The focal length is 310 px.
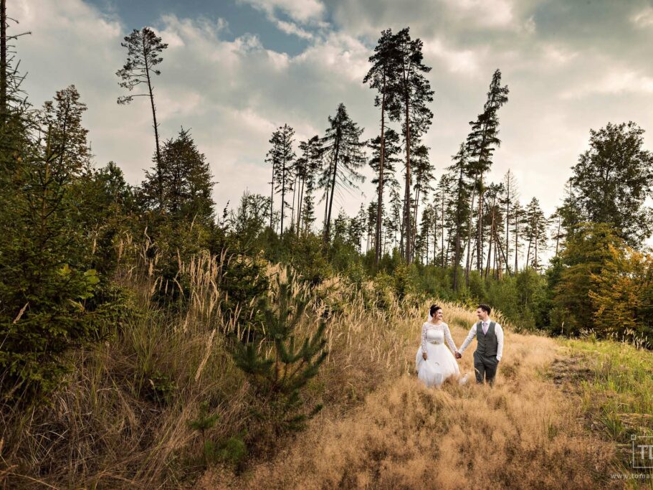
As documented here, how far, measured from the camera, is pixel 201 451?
115 inches

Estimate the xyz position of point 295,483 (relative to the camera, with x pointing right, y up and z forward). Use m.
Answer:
(-0.27, -2.12, 2.78)

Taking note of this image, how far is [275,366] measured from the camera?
11.8 feet

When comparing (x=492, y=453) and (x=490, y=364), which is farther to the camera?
(x=490, y=364)

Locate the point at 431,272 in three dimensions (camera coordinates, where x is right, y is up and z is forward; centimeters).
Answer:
(813, -216, 2391)

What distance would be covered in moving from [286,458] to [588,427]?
399 cm

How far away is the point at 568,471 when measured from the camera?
3.11 m

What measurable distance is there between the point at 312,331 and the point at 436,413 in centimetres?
243

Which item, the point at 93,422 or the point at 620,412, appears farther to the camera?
the point at 620,412

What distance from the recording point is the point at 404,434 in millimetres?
3839

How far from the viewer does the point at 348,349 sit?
6374 millimetres

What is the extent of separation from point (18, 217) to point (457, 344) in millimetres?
10239

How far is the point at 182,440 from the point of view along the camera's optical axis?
9.40ft

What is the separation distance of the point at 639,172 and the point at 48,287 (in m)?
28.6

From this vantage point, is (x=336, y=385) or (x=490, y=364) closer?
(x=336, y=385)

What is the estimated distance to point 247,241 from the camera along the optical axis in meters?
6.00

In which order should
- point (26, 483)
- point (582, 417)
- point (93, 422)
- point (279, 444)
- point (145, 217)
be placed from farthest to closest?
point (145, 217)
point (582, 417)
point (279, 444)
point (93, 422)
point (26, 483)

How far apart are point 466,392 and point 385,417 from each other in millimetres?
2011

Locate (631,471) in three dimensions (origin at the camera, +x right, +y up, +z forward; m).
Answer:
(3.09, -2.30, 3.12)

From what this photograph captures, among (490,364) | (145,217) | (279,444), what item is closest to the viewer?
(279,444)

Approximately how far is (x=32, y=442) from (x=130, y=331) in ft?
4.37

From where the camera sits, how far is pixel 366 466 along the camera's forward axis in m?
3.15

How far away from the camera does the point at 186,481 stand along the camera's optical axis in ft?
8.72
